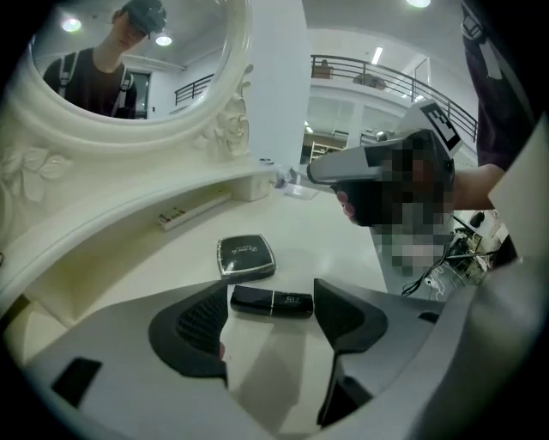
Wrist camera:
Between the square black compact at pixel (245, 257) and the black lipstick tube at pixel (274, 302), the greater distance from the camera belongs to the square black compact.
The camera is separated from pixel (252, 228) by 23.9 cm.
The Euclidean distance from the black lipstick tube at pixel (274, 302) to pixel (195, 252) measures 13.2 cm.
In this image, the depth of pixel (274, 339) is roughly 9.0 cm.
The difference in camera distance, pixel (190, 151) minus pixel (297, 298), is 12.0 cm.
For pixel (177, 136) versus pixel (237, 296), the deeper object is pixel (177, 136).
The photo places pixel (195, 252) at a depth of 16.7 cm.
The square black compact at pixel (245, 257) lies at a distance from pixel (177, 136) of about 25.3 cm.
